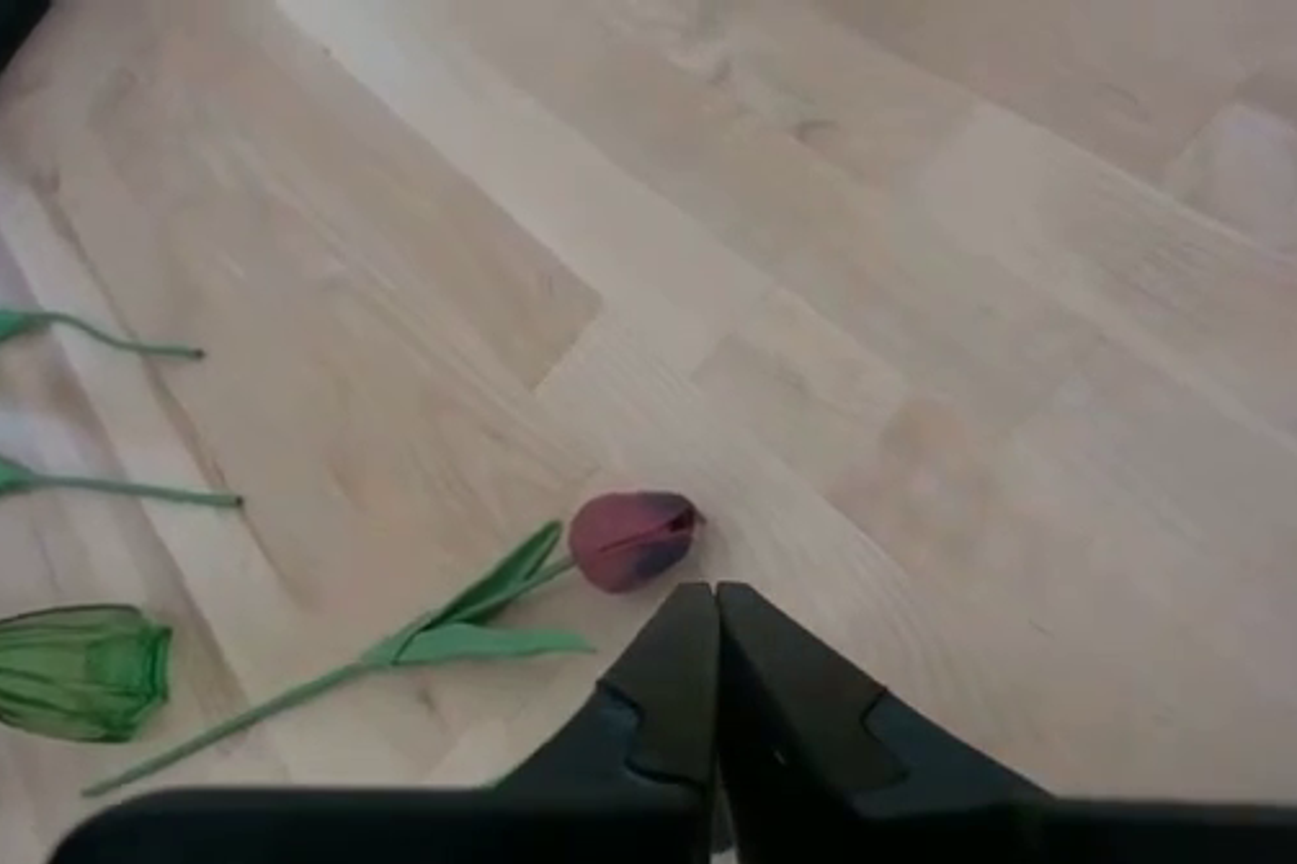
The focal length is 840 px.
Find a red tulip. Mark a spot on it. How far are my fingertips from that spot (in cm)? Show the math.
Where the fingertips would meet: at (722, 610), depth ≈ 10.9 cm
Red tulip: at (635, 540), depth ≈ 27.4 cm
Ahead = object depth - fingertip depth = 27.4 - 10.9 = 16.5 cm
Right of the fingertips ≈ -1.3 cm
Down from the fingertips ≈ 0.5 cm
Distance = √(ahead² + right² + down²) = √(16.5² + (-1.3)² + 0.5²) = 16.6 cm
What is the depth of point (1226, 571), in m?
0.232
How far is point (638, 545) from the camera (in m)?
0.274
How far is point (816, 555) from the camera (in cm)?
28.1
